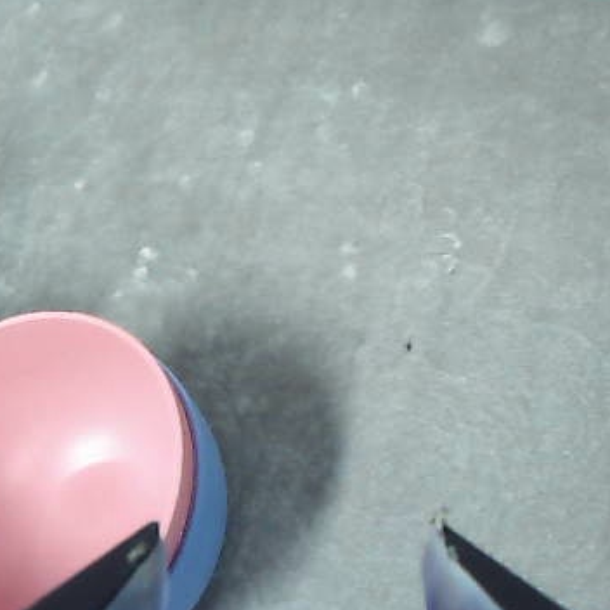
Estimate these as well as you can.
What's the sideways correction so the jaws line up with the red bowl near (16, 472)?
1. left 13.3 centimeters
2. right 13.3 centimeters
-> 1
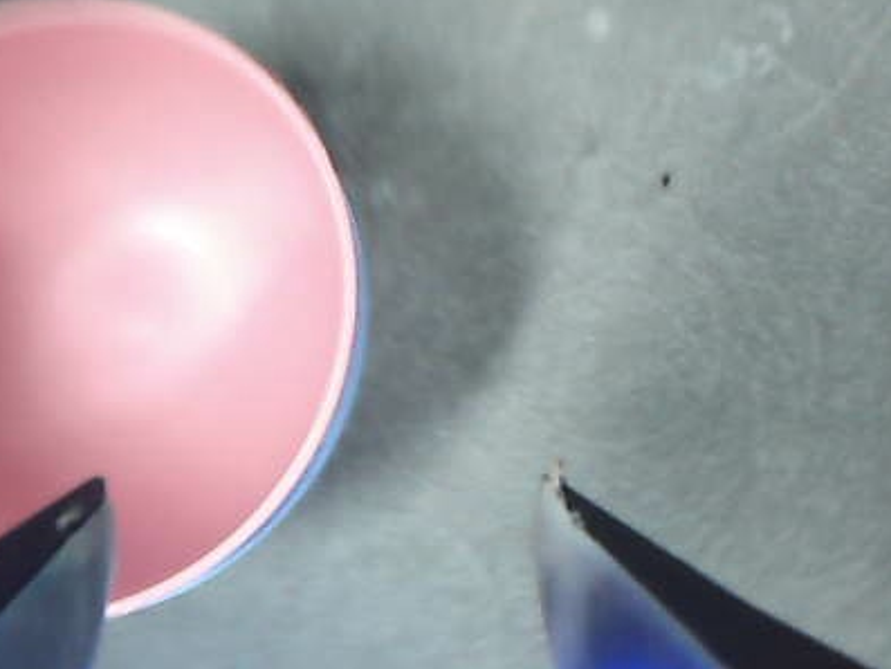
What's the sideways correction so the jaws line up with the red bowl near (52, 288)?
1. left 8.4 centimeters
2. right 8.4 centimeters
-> 1
